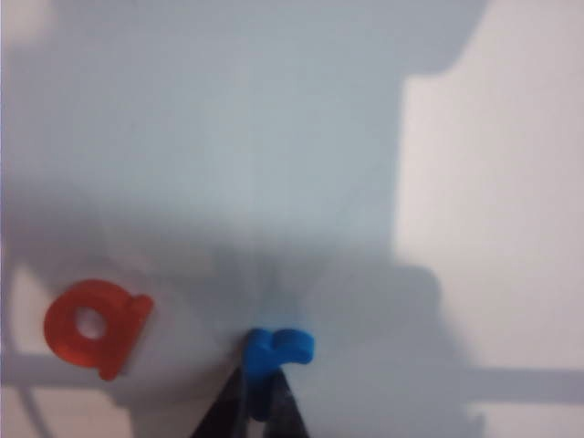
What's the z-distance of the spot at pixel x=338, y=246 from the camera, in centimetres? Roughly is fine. 9 cm
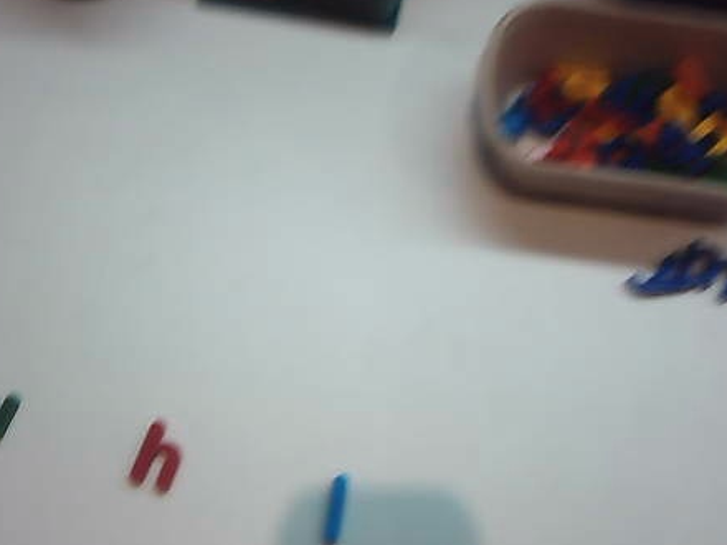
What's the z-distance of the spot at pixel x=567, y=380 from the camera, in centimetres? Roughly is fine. 40 cm
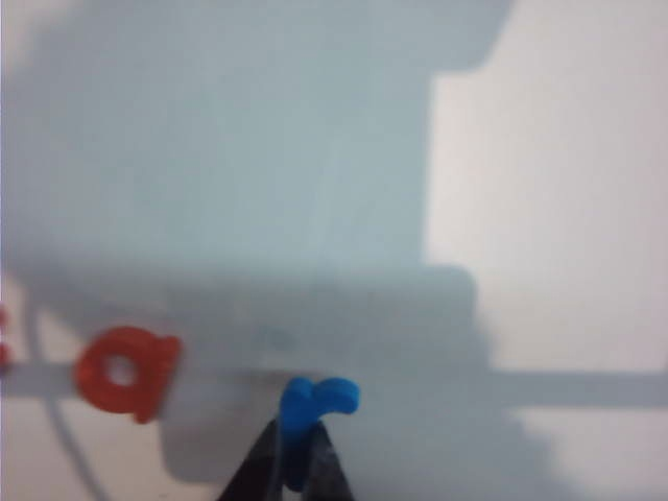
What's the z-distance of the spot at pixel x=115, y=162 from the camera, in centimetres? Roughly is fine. 10 cm
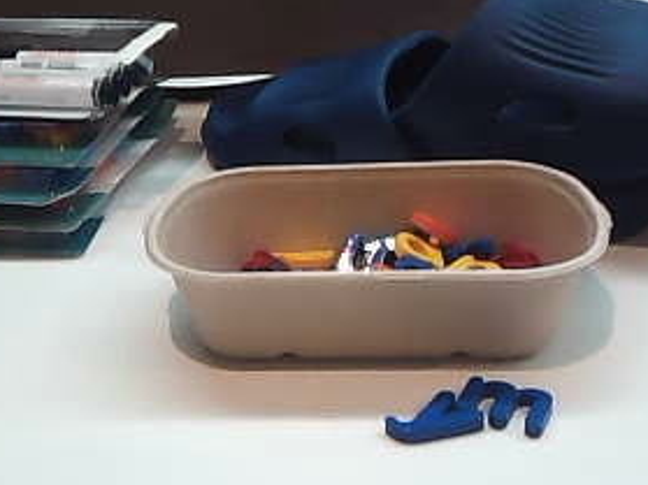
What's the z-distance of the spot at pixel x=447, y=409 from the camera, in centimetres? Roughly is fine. 40 cm
